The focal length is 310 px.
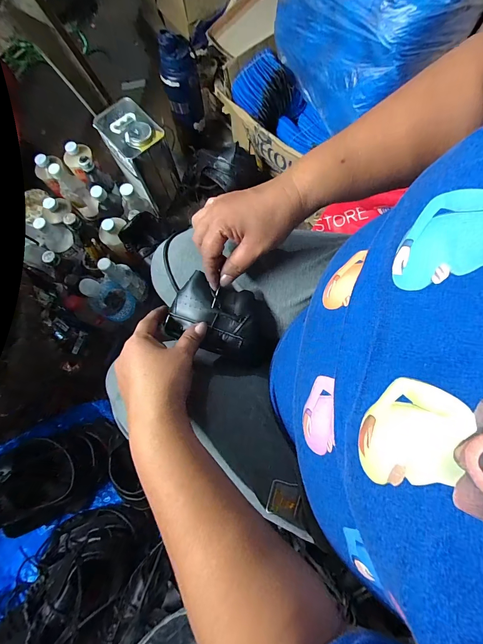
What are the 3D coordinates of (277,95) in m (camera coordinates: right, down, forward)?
(0.078, -0.494, 0.671)

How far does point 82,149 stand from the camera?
79.9 cm

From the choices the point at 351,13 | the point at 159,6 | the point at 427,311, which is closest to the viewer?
the point at 427,311

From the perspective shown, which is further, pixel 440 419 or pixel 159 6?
pixel 159 6

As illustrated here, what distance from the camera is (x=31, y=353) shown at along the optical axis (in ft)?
1.728

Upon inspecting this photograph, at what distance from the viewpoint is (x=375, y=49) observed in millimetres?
489

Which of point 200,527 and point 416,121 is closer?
point 200,527

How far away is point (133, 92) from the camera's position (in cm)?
101.9

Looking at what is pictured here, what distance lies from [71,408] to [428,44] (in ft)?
3.159

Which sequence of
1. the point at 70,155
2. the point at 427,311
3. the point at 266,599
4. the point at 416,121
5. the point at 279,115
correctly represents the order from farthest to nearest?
the point at 70,155
the point at 279,115
the point at 416,121
the point at 266,599
the point at 427,311

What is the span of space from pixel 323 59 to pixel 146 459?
0.721m

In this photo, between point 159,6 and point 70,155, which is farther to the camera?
point 159,6

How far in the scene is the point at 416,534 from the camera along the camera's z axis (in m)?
0.123

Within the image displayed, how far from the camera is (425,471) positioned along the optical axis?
0.416ft

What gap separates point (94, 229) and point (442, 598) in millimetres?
851

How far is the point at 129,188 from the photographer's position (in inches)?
27.62

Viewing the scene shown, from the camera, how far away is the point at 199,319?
33.9cm

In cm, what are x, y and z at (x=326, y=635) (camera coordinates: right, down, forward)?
(5.3, 19.4, 19.0)

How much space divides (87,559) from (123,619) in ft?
0.372

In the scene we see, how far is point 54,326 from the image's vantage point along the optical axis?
74.4 centimetres

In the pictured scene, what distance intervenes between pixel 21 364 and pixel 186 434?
0.424 m

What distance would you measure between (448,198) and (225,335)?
0.238 meters

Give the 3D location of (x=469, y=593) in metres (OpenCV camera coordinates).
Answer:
(0.081, 0.096, 0.109)
